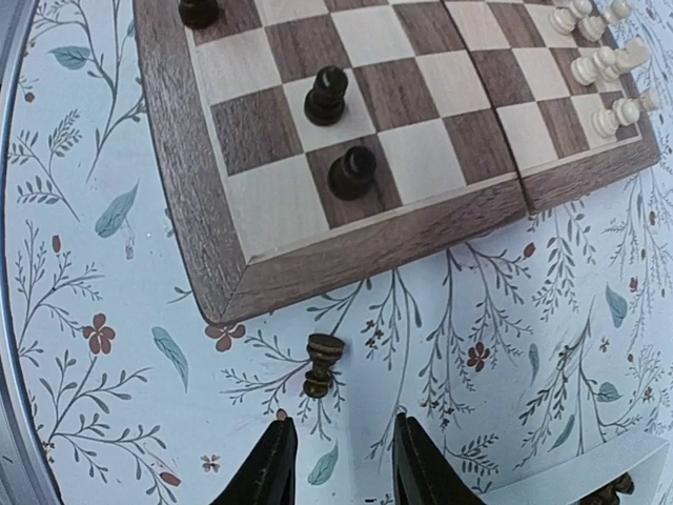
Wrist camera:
the dark brown pawn at <351, 174> depth value:
109 mm
the board at <461, 86> lateral offset from jaws:
54 mm right
offset from gripper axis to the small dark pawn at <323, 104>:
6 mm left / 83 mm up
the dark brown pawn at <351, 174> vert. offset from the tool axis, wrist cam:
62 mm up
the dark brown pawn at <351, 174> lateral offset from the jaws:
3 mm right
